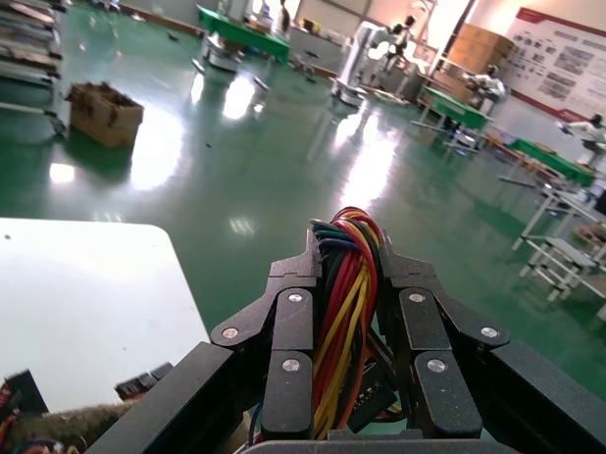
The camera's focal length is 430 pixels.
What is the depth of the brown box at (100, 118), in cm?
297.7
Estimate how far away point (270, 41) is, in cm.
591.2
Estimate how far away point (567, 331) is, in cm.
343.1
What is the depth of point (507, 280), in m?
3.784
